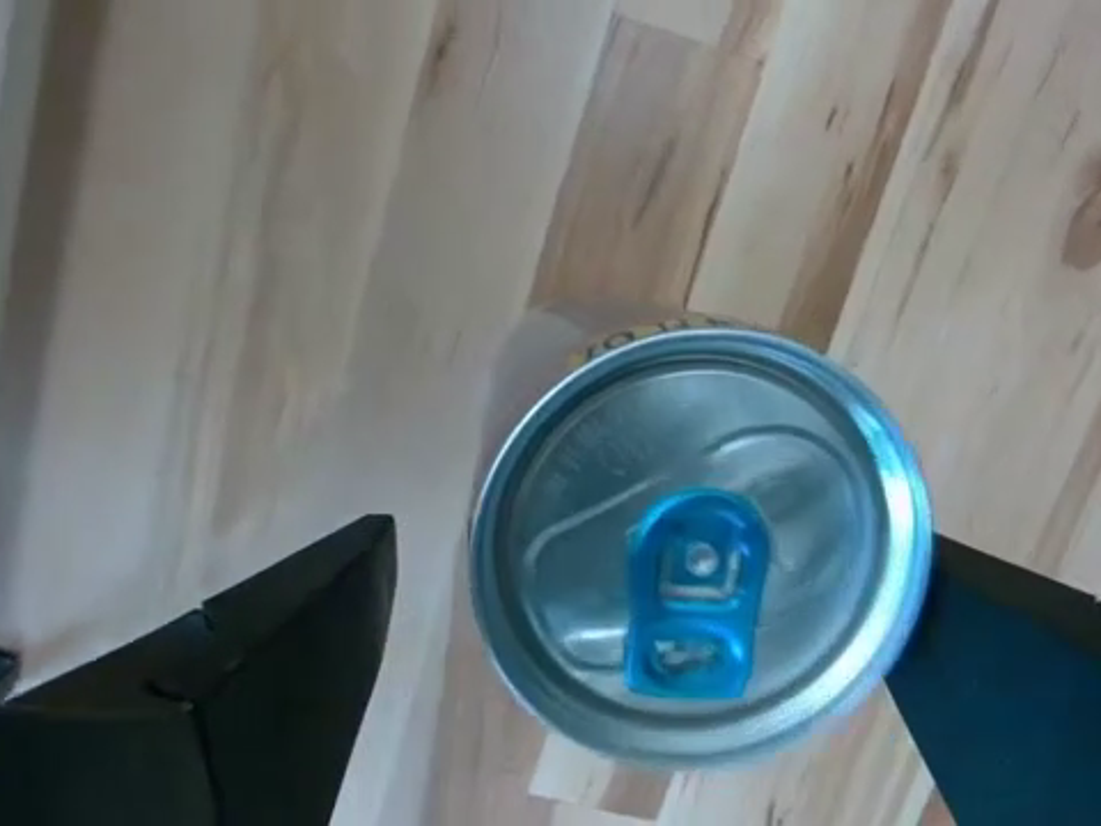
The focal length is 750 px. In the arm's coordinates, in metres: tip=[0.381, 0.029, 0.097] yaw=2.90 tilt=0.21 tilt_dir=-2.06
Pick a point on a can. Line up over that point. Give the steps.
Can: at (700, 531)
Going straight down, the gripper lands at: (628, 549)
Offset right in the picture ≈ 0.003 m
Offset up in the picture ≈ 0.012 m
Picture right, in the arm's axes = (cos(yaw), sin(yaw)) = (cos(2.90), sin(2.90)) = (-0.971, 0.239)
Picture up, in the arm's axes = (-sin(yaw), cos(yaw)) = (-0.239, -0.971)
Move = offset right × picture right + offset up × picture up = 0.003 × (-0.971, 0.239) + 0.012 × (-0.239, -0.971) = (-0.006, -0.011) m
Target = tip + move = (0.381, 0.029) + (-0.006, -0.011) = (0.375, 0.018) m
Distance to move = √((-0.006)² + (-0.011)²) = 0.013 m
Lined up before moving (within 0.02 m)? 0.013 < 0.02, so yes
